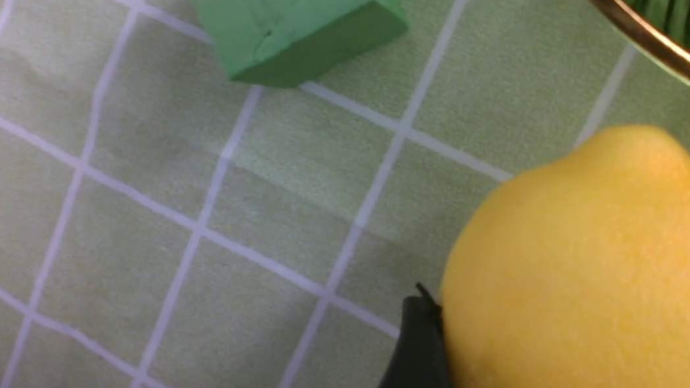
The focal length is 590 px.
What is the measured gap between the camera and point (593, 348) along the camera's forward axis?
0.087 meters

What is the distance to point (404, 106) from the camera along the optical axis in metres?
0.146

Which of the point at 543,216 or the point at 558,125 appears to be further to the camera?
the point at 558,125

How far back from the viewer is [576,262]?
0.299 ft

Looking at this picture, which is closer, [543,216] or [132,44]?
[543,216]

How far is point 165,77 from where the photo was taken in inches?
6.67

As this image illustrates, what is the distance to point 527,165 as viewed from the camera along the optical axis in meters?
0.139

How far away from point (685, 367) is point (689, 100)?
7.3cm

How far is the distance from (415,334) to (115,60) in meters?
0.127

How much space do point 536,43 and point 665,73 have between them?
0.095 ft

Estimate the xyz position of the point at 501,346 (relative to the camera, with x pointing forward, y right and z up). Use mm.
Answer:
(94, 25, -24)

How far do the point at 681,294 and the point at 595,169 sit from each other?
2.5cm

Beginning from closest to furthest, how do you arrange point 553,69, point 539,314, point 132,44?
point 539,314
point 553,69
point 132,44

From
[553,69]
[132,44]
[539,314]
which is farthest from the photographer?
[132,44]

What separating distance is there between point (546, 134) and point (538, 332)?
6.0cm

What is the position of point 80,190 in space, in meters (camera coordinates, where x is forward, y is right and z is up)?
(0.185, -0.080, 0.001)

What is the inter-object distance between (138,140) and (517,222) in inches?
4.71

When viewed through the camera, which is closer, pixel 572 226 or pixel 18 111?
pixel 572 226

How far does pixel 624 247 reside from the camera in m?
0.089

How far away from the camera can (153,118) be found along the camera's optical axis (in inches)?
6.86

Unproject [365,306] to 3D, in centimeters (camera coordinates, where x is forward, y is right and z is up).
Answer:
(15.7, 0.5, -3.0)

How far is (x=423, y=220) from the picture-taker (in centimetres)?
14.8

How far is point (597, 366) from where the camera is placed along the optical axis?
8.6 cm
